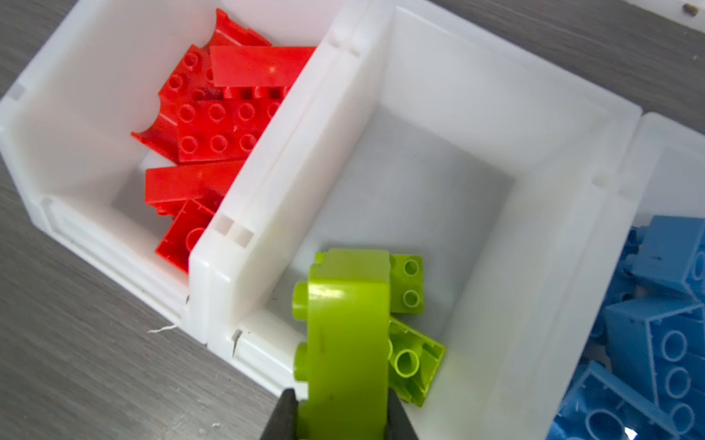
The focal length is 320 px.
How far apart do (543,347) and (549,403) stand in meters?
0.017

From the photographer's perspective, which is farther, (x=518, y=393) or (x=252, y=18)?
(x=252, y=18)

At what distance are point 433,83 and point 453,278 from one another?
4.17 inches

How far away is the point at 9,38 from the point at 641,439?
44.0cm

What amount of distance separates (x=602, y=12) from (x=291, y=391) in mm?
306

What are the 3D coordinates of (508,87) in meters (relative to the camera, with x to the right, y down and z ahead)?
(0.070, -0.056, 0.150)

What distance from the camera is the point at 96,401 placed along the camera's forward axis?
18.9 cm

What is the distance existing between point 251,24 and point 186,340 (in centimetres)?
19.5

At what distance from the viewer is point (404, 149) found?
0.213 metres

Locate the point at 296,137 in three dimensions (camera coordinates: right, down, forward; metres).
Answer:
(-0.023, -0.032, 0.134)

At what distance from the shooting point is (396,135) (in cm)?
21.4

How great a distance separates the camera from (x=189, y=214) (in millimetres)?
165

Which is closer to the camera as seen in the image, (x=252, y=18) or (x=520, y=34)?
(x=252, y=18)

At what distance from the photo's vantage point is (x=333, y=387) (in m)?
0.076

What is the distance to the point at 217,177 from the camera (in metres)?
0.176

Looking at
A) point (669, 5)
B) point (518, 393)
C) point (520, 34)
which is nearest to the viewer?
point (518, 393)

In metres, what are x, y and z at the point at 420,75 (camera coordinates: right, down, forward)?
(0.035, -0.071, 0.173)

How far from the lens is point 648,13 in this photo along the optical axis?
23.8 cm

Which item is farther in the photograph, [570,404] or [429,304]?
[429,304]

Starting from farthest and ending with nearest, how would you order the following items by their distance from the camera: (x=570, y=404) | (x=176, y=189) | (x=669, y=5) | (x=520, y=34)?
(x=669, y=5) → (x=520, y=34) → (x=176, y=189) → (x=570, y=404)

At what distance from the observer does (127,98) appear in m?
0.181

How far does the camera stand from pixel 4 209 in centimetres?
20.9

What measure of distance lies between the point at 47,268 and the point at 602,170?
1.011 ft
